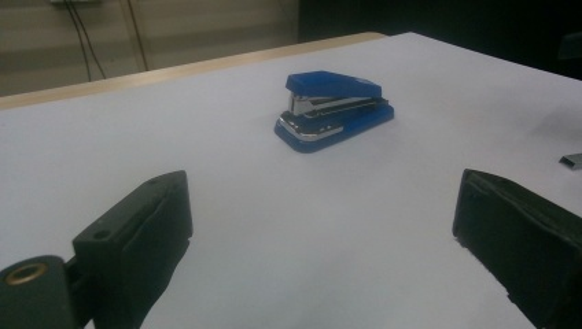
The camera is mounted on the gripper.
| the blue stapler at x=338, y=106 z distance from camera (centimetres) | 29.8 |
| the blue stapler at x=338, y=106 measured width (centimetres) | 7.0 |
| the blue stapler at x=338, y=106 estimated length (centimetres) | 11.1 |
